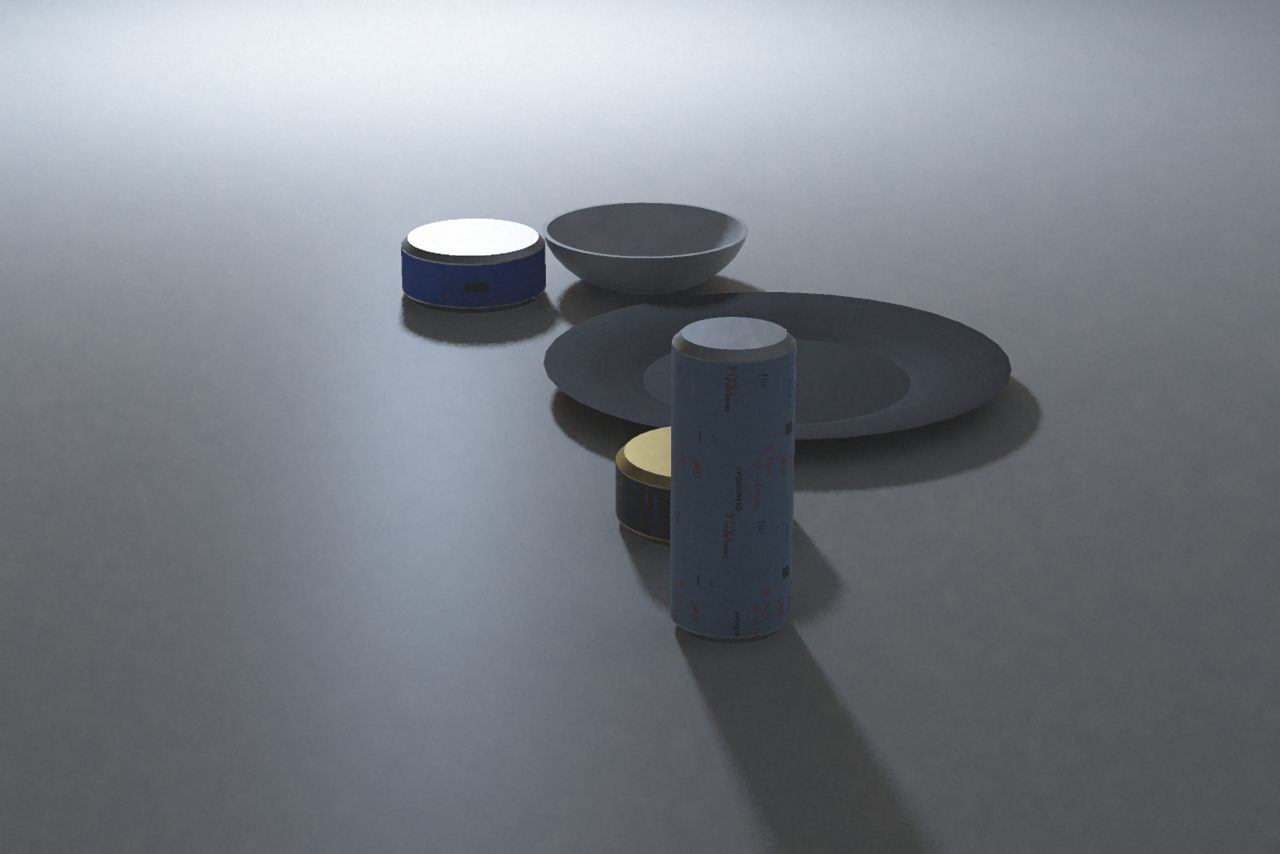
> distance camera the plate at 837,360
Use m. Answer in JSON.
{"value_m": 1.67}
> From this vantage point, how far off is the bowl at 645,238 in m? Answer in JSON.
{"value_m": 1.86}
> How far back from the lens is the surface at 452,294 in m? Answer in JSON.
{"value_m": 1.76}
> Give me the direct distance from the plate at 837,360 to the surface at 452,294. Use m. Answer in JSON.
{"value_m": 0.24}
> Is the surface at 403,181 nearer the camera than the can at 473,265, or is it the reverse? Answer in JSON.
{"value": "can at 473,265"}
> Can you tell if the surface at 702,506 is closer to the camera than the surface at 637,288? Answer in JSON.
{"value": true}
